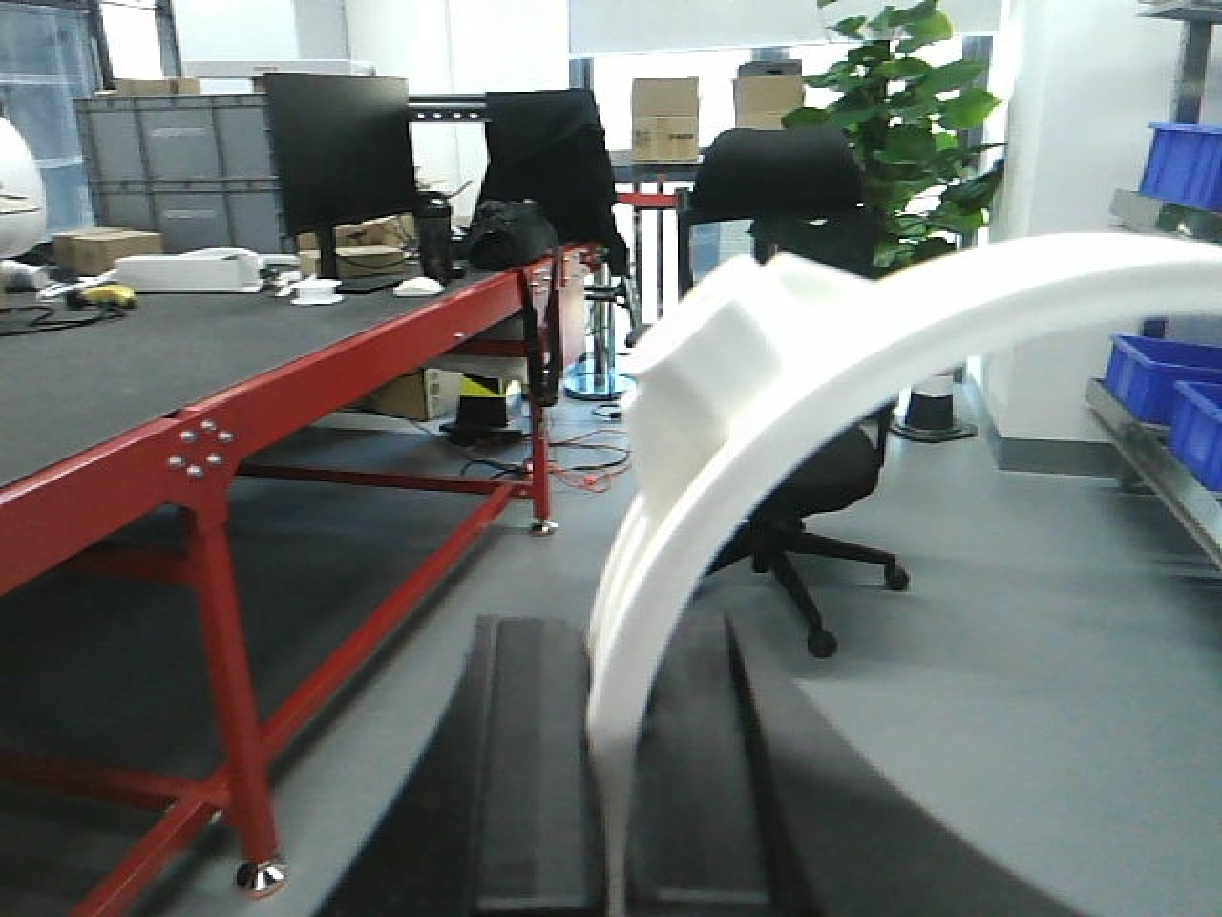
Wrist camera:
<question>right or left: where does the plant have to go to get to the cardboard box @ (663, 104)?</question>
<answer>left</answer>
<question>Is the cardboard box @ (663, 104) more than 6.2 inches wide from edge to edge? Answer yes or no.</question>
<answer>yes</answer>
